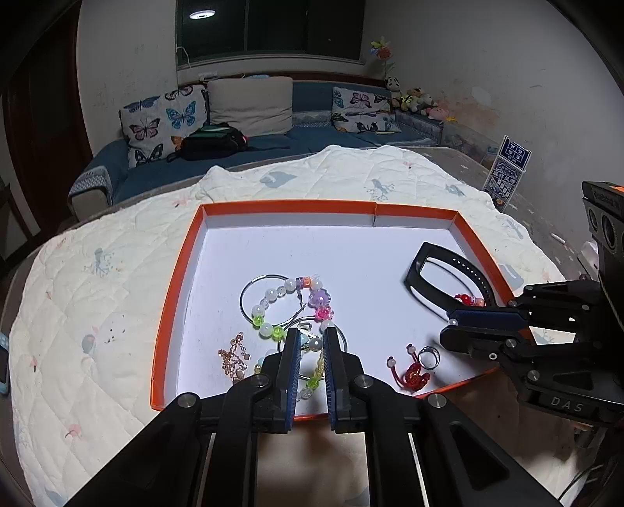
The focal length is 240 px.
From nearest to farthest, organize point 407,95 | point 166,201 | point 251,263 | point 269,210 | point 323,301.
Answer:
point 323,301 < point 251,263 < point 269,210 < point 166,201 < point 407,95

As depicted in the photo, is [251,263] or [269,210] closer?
[251,263]

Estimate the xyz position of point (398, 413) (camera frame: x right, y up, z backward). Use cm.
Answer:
(2.7, -4.4, -6.2)

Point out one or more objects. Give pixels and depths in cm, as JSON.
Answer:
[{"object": "pearl earring", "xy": [315, 343], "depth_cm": 16.4}]

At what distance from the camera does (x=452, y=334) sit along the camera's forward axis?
128 mm

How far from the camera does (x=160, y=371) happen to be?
0.388 ft

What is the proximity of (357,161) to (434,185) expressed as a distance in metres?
0.137

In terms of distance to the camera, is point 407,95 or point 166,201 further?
point 407,95

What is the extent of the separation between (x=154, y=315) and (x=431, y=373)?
0.740 feet

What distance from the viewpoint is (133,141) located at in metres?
1.037

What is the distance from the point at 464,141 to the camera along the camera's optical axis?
1341mm

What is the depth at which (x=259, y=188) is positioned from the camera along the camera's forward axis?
11.71 inches

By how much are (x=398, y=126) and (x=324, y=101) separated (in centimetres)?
70.6

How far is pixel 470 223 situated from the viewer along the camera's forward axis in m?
0.285

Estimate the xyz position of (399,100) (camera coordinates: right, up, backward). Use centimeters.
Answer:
(81.5, 161.1, -173.6)

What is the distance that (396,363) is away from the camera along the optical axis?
0.159m

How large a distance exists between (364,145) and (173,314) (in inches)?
62.38

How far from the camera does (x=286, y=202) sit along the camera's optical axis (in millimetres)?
230
